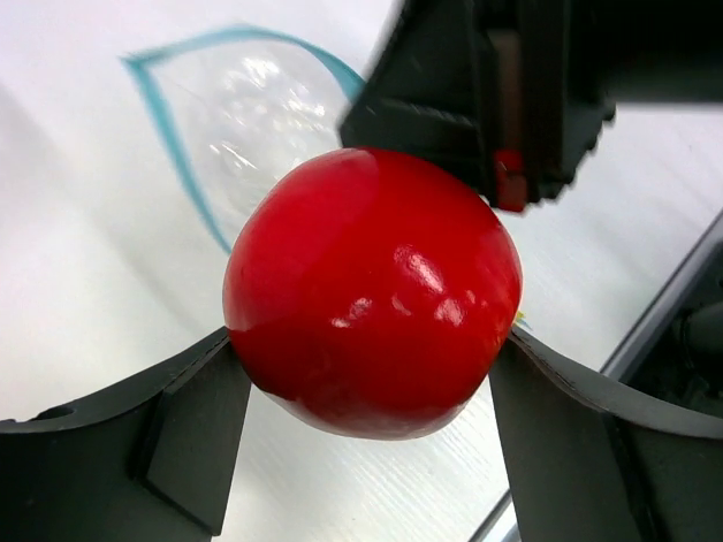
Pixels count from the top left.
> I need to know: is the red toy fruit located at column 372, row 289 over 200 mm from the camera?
No.
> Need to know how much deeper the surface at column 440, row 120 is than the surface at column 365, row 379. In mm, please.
Approximately 56 mm.
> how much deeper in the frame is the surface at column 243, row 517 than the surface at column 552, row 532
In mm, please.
Approximately 149 mm.
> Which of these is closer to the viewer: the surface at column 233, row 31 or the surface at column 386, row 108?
The surface at column 386, row 108.
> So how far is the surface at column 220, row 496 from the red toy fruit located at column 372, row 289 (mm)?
Approximately 68 mm.
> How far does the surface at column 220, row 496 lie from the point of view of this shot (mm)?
Approximately 114 mm.
